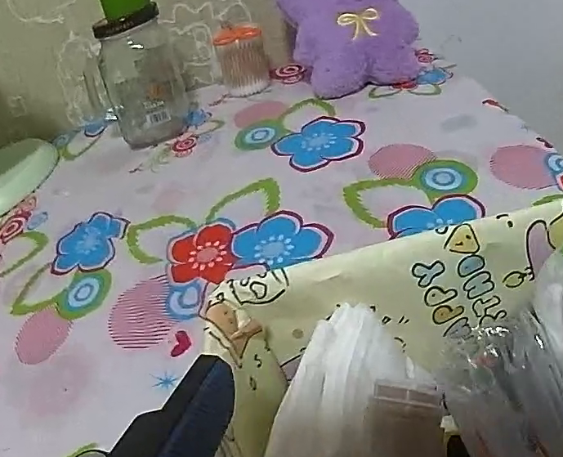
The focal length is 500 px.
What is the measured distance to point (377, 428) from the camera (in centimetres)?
11.1

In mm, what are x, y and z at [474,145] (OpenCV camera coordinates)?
(154, -68, 381)

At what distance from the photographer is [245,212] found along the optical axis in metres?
0.381

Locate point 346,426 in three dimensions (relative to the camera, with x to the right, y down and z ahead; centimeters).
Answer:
(1.6, 5.4, 13.0)

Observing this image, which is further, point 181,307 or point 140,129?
point 140,129

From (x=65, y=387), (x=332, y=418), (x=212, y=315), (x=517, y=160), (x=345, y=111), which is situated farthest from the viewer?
(x=345, y=111)

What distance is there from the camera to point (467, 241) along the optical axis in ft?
0.534

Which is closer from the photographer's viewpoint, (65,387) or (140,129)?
(65,387)

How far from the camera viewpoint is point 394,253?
165 mm

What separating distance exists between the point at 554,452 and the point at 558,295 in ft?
0.140

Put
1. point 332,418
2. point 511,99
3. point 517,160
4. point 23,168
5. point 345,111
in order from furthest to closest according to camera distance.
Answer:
point 511,99 → point 23,168 → point 345,111 → point 517,160 → point 332,418

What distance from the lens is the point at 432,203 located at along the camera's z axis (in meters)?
0.336

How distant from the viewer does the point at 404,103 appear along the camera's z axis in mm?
469

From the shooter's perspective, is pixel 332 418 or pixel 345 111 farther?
pixel 345 111

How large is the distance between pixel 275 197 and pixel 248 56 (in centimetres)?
22.7

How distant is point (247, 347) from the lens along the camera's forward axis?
0.537ft

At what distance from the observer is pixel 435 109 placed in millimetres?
446

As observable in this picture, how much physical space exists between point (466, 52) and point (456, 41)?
0.081 ft

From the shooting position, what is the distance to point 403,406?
11.0 cm

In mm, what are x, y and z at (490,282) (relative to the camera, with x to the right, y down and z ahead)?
(75, 20, 171)

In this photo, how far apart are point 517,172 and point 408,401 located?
0.934 feet

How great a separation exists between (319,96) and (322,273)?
384mm
